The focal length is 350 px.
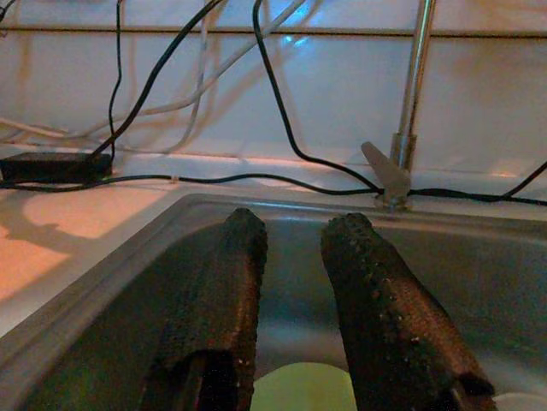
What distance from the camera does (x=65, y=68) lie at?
17.51 inches

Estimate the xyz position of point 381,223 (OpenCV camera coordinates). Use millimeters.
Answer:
(117, 24, 360)

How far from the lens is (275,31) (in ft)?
1.273

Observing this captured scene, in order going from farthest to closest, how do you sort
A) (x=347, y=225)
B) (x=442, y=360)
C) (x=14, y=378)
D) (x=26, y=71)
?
(x=26, y=71)
(x=14, y=378)
(x=347, y=225)
(x=442, y=360)

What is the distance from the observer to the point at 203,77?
418mm

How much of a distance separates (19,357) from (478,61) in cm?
47.0

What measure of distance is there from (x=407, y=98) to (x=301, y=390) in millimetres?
311

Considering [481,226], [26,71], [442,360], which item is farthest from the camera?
[26,71]

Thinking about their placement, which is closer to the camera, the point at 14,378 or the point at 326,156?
the point at 14,378

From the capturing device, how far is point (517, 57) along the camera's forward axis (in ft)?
1.189

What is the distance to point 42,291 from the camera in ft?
0.764

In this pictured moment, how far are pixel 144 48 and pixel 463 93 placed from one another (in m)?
0.382

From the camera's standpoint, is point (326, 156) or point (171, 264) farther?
point (326, 156)

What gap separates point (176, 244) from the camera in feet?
1.024

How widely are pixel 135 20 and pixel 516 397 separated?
1.854 feet

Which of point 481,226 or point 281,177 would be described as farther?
point 281,177

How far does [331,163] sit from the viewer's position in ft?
1.304

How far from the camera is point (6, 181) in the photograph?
1.419ft

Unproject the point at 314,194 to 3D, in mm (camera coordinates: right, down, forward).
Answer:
(54, -8, 422)

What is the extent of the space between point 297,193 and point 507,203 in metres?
0.251

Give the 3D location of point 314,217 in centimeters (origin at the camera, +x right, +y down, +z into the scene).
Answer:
(4.7, 1.7, 37.0)

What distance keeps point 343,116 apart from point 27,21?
1.349 ft

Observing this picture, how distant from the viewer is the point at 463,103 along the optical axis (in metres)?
0.387
